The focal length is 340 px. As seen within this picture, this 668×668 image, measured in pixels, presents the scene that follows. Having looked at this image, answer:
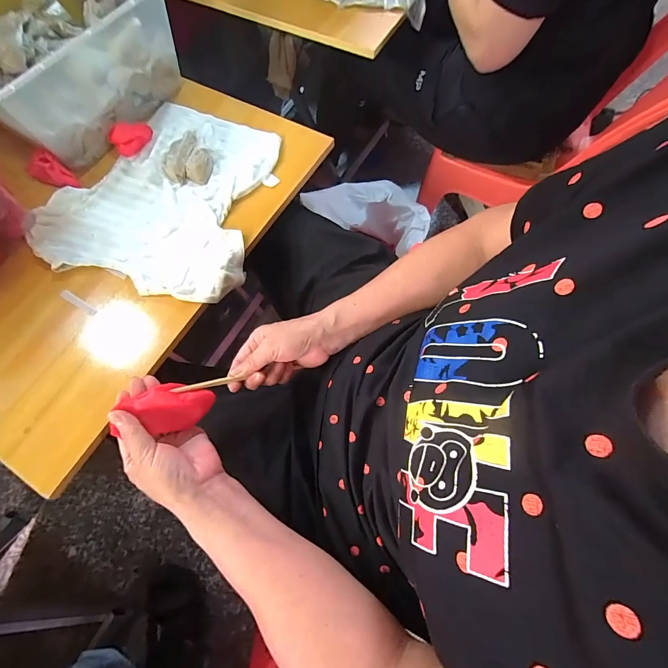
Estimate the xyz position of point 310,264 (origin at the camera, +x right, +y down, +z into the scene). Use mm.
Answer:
(-34, -100, 481)

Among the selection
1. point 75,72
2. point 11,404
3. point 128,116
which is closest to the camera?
point 11,404

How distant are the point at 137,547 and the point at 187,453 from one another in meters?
0.64

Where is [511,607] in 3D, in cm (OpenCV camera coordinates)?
(8.3, 12.8, 16.6)

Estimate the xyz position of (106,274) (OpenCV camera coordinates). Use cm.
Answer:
(-30.4, -8.0, 44.2)

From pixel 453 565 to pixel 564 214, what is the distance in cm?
23.6

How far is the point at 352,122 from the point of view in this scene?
97.8 cm

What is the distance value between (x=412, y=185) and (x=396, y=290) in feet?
2.87

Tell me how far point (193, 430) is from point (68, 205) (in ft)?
1.28

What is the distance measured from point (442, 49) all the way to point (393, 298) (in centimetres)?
57.5

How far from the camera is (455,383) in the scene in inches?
9.37

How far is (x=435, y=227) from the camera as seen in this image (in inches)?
43.19

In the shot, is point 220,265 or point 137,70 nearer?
point 220,265

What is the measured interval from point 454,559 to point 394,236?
2.980 ft

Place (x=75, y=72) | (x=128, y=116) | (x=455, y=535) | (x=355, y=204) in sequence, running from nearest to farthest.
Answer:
(x=455, y=535) < (x=75, y=72) < (x=128, y=116) < (x=355, y=204)

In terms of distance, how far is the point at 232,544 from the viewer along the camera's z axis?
0.986ft

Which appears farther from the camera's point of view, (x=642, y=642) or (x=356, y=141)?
(x=356, y=141)

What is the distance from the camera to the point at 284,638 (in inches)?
10.81

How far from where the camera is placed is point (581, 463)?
162 mm

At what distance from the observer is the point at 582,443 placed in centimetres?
16.6

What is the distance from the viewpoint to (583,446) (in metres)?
0.17

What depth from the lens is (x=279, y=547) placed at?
31.2 centimetres

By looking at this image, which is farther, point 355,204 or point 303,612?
point 355,204
